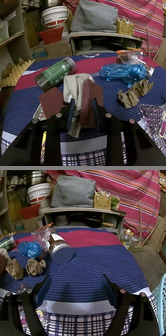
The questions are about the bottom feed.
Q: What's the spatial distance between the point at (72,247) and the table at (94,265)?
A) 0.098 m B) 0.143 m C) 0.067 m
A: A
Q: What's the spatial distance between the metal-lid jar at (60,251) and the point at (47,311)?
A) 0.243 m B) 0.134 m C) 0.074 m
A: B
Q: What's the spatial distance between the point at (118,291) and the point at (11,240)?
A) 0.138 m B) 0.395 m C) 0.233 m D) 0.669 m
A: B
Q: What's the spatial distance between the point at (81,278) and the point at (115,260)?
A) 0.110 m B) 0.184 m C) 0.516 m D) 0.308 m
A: A
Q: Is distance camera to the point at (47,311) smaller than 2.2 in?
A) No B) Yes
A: A
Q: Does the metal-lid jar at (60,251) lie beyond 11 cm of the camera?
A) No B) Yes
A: B
